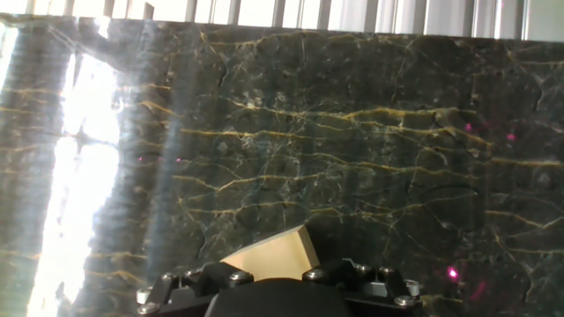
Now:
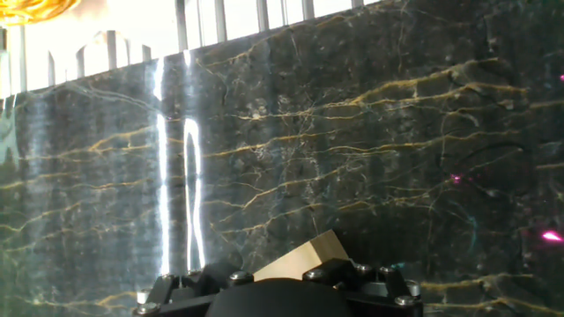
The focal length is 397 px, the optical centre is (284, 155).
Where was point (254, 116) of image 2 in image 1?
[248, 105]
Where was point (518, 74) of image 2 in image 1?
[488, 130]
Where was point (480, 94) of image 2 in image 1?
[454, 138]
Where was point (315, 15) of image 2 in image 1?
[329, 28]
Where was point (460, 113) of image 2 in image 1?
[434, 150]
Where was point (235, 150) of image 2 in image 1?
[222, 132]
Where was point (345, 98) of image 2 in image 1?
[338, 110]
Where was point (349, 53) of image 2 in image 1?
[352, 71]
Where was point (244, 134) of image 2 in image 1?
[234, 119]
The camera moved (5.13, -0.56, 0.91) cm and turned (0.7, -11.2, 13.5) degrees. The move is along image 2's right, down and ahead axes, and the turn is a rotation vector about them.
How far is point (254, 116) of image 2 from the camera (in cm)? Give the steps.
Same point in image 1: (248, 105)
Lens distortion: small
With the camera's turn undone = (248, 105) rotated by (-0.7, 11.2, -13.5) degrees = (315, 111)
Shift in x = 315 − 254 = 61 px
Pixels from centre = 315 − 284 = 31 px
Depth = (focal length × move right − pixels from centre × move ahead) / shift = (397 × 5.13 − 31 × 0.91) / 61 = (2036.61 − 28.21) / 61 = 2008.4 / 61 = 32.9 cm
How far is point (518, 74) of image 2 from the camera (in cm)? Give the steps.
Same point in image 1: (488, 130)
Lens distortion: small
With the camera's turn undone = (488, 130) rotated by (-0.7, 11.2, -13.5) degrees = (584, 69)
Shift in x = 584 − 518 = 66 px
Pixels from centre = 584 − 284 = 300 px
Depth = (focal length × move right − pixels from centre × move ahead) / shift = (397 × 5.13 − 300 × 0.91) / 66 = (2036.61 − 273) / 66 = 1763.61 / 66 = 26.7 cm
